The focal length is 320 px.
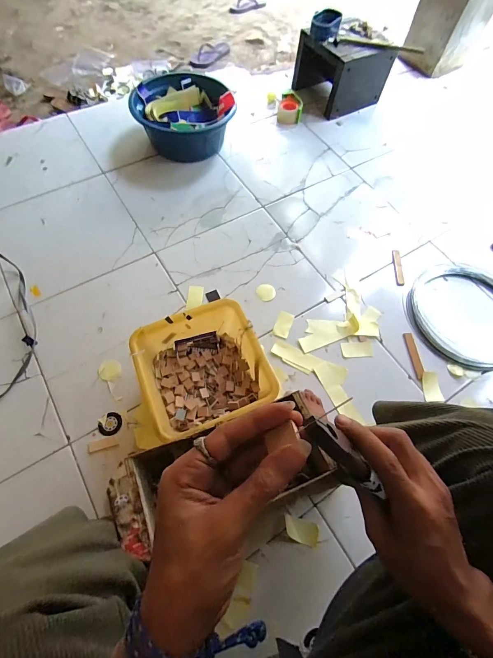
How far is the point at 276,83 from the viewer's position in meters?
1.329

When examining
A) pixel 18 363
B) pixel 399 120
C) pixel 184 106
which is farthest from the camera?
pixel 399 120

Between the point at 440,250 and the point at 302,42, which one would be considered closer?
the point at 440,250

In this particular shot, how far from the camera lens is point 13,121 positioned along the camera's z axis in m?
1.309

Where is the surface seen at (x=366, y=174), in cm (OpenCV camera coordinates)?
(42.5, -54.8, 114.0)

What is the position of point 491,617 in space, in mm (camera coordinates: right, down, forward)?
(187, 220, 244)

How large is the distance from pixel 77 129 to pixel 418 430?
4.547 ft

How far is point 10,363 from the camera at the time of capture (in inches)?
31.37

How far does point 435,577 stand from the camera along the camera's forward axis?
0.250 metres

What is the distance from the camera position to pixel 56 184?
3.457 ft

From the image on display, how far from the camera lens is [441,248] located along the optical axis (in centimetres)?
101.6

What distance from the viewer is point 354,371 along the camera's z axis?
83.8cm

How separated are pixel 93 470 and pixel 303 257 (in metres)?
0.792

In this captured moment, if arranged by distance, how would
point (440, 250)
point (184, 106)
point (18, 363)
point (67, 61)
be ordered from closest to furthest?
point (18, 363), point (440, 250), point (184, 106), point (67, 61)

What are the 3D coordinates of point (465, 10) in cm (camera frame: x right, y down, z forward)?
(81.3, -118.2, 119.2)

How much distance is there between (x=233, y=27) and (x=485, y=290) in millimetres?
1709

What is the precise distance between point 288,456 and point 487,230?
3.945 ft

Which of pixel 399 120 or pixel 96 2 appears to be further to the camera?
pixel 96 2

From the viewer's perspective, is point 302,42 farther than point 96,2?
No

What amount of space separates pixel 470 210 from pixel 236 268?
821 millimetres

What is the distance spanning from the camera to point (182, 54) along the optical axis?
147.9 cm

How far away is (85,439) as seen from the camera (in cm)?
72.9

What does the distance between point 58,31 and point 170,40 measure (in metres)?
0.540
